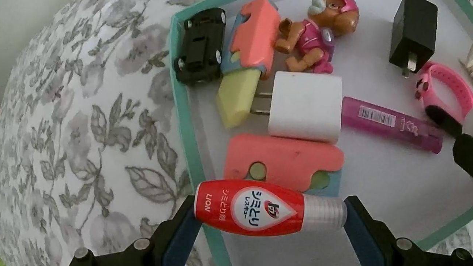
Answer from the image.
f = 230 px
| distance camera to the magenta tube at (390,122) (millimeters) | 134 |
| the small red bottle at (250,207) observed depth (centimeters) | 10.0 |
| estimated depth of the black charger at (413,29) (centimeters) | 11.9 |
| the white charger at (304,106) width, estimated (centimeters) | 4.2 |
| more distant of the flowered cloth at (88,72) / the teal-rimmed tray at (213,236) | flowered cloth |
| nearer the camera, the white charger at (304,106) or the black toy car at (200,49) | white charger |
